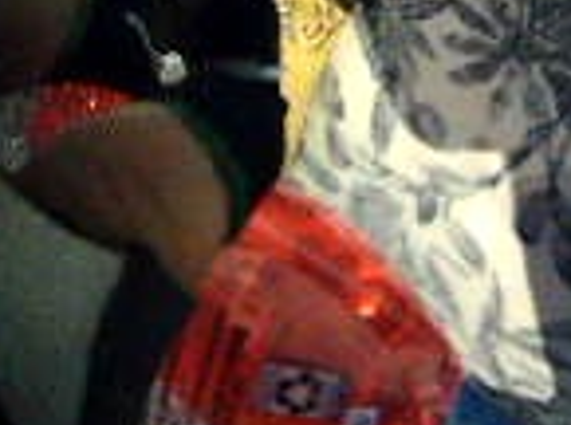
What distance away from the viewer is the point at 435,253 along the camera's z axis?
0.548 ft

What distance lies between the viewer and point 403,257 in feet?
0.723

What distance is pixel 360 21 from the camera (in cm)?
11.9

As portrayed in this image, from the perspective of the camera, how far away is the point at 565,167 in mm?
59

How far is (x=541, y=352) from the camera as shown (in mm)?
116

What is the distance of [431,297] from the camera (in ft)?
0.694

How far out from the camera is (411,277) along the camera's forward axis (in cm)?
22.9

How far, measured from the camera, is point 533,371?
0.438ft

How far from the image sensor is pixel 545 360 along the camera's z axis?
0.116m
